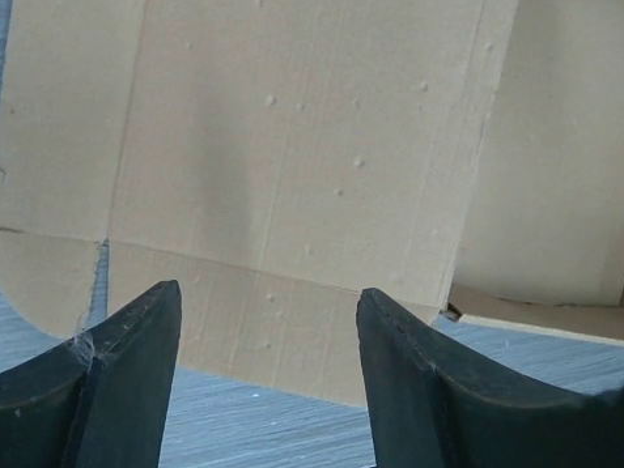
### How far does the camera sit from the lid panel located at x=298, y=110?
About 25.2 centimeters.

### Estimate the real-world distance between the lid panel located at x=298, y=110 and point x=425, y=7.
About 7.9 centimeters.

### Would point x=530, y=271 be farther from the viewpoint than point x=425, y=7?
Yes.

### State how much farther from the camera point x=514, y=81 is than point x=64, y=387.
About 25.8 centimeters.

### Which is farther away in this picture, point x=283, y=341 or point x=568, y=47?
Point x=568, y=47.

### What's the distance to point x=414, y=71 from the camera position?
About 25.3 centimeters.

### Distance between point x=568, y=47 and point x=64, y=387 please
About 36.1 centimeters.

